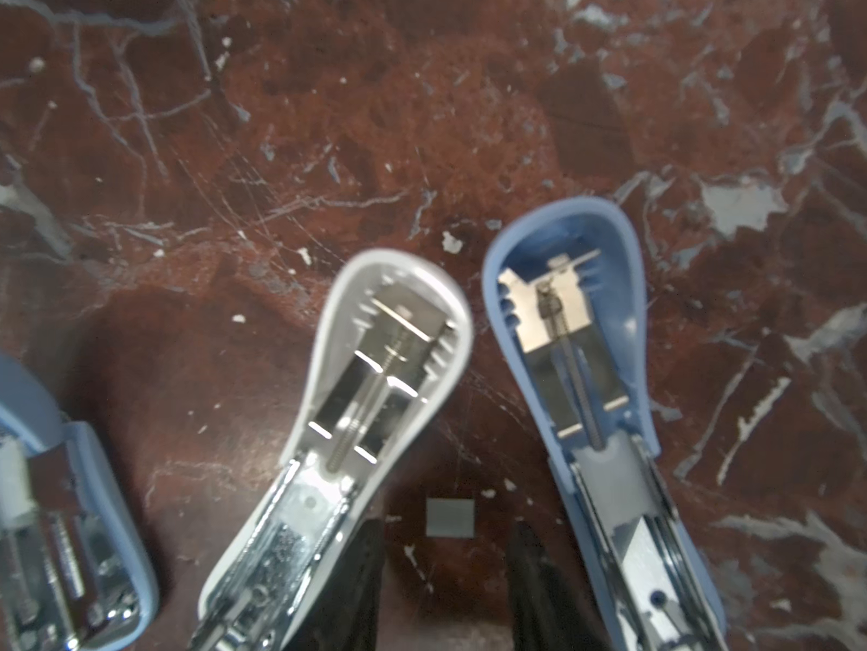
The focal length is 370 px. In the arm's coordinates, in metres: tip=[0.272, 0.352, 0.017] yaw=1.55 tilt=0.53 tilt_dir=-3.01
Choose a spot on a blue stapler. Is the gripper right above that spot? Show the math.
Blue stapler: pixel (72, 604)
Going straight down, the gripper lands at: (438, 525)
Offset right in the image: about -0.090 m
Offset up in the image: about -0.014 m
Image right, in the arm's axes = (cos(yaw), sin(yaw)) = (cos(1.55), sin(1.55)) = (0.021, 1.000)
Image up, in the arm's axes = (-sin(yaw), cos(yaw)) = (-1.000, 0.021)
Move = offset right * image right + offset up * image up = -0.090 * (0.021, 1.000) + (-0.014) * (-1.000, 0.021) = (0.012, -0.090) m
Target = tip + move = (0.272, 0.352) + (0.012, -0.090) = (0.284, 0.262) m
Length of the move = sqrt(0.012^2 + (-0.090)^2) = 0.091 m
Lined up (within 0.02 m)? 0.091 >= 0.02, so no
